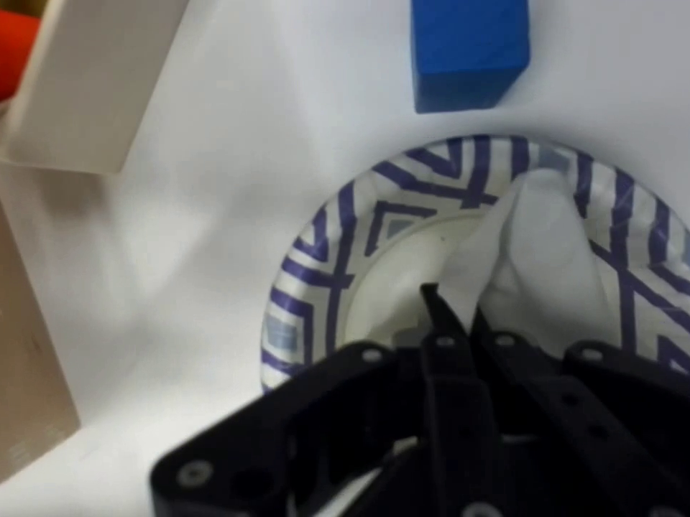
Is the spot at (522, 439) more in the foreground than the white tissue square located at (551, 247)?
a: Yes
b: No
a
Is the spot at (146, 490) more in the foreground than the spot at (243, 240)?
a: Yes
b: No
a
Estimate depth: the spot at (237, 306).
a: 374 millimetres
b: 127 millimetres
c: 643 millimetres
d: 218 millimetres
d
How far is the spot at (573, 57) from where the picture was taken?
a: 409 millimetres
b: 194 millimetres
b
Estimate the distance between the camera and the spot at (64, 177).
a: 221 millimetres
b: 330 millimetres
a
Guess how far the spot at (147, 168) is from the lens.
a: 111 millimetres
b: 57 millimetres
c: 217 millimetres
c
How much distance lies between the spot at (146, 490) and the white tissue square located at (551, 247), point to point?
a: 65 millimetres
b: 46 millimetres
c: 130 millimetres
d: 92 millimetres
c
